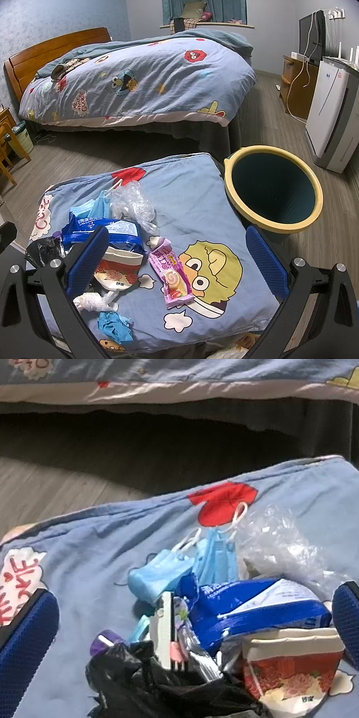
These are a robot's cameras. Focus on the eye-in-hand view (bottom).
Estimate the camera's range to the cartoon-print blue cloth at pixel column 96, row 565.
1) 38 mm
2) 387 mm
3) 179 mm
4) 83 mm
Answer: 2)
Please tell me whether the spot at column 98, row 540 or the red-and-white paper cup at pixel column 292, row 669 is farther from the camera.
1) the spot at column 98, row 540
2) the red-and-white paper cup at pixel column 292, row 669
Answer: 1)
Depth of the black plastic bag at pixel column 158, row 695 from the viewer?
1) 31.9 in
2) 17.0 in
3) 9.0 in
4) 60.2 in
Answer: 3)
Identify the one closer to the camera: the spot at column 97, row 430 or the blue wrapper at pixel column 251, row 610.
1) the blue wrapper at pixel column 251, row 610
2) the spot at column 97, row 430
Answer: 1)
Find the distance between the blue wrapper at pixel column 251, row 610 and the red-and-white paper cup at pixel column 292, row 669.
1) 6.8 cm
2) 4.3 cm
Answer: 1)
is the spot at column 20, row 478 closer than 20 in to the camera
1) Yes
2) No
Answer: 2)
